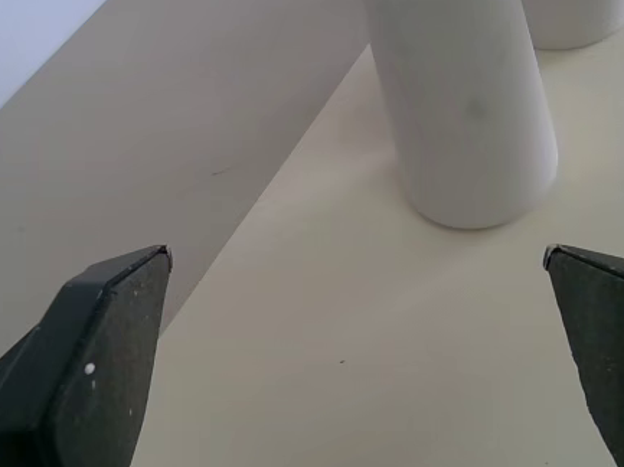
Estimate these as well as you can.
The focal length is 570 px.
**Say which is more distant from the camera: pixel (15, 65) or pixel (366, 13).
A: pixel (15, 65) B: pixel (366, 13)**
A: pixel (15, 65)

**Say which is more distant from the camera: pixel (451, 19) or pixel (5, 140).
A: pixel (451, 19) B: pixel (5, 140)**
B: pixel (5, 140)

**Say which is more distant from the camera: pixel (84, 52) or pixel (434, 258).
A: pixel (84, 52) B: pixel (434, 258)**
A: pixel (84, 52)

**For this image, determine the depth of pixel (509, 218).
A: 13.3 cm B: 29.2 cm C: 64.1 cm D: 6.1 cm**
B: 29.2 cm

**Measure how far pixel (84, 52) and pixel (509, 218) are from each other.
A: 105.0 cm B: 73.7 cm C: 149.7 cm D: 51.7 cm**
D: 51.7 cm

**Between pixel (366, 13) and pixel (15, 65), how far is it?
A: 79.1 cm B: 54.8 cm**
B: 54.8 cm

